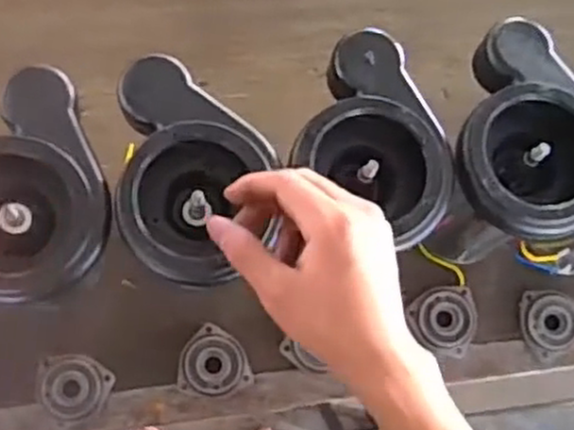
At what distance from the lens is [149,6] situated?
75.2 cm

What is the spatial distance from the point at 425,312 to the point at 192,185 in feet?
0.922

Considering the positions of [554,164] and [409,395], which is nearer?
[409,395]

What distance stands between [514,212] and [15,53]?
49.4 cm

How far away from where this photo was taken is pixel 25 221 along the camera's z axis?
51.0 centimetres

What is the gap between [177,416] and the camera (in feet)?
2.135

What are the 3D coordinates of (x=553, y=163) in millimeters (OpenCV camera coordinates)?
(208, -39, 577)

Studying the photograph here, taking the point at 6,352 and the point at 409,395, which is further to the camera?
the point at 6,352

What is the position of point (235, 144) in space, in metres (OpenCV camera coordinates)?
(-0.038, -0.050, 0.533)

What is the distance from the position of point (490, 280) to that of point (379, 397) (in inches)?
14.07

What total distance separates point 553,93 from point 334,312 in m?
0.286

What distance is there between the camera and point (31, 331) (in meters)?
0.681

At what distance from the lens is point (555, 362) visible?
710 mm

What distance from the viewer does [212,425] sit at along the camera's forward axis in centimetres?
141.5

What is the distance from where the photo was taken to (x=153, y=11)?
0.752m

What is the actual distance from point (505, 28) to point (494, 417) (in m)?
0.357

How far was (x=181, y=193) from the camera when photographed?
1.781ft

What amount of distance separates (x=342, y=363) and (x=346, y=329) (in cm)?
2.3

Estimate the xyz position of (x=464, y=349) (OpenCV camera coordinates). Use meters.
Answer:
(0.172, 0.132, 0.702)

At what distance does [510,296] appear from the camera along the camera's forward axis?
72.8cm

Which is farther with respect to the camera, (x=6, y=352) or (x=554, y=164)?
(x=6, y=352)

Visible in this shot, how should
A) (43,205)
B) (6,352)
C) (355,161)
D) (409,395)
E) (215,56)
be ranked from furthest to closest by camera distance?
(215,56) → (6,352) → (355,161) → (43,205) → (409,395)

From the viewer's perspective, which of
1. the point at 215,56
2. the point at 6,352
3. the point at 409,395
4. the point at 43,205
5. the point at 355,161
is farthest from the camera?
the point at 215,56
